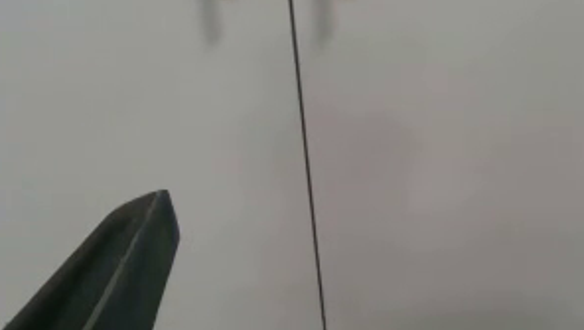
What's the distance from my viewpoint to pixel 271,16, in millimeters?
458 mm

What's the distance from my viewpoint to pixel 304,283, in millimeters?
615 mm

What's the distance from my viewpoint to pixel 502,279, in millimeters?
607 mm

What's the distance from my viewpoint to pixel 302,107, in millimeters?
502 mm

What's the distance from my viewpoint to pixel 397,190, in millimeters?
545 mm

What's the distance from my viewpoint to pixel 186,161, in millimeters?
533 mm

Range to pixel 245,190, in millimeters?
549 mm

